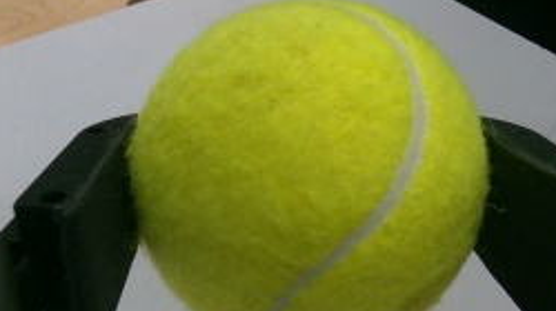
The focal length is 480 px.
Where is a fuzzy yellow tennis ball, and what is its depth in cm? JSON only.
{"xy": [308, 154], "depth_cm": 7.5}
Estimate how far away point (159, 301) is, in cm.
21.8
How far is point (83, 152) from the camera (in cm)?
9.0
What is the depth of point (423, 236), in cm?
7.7
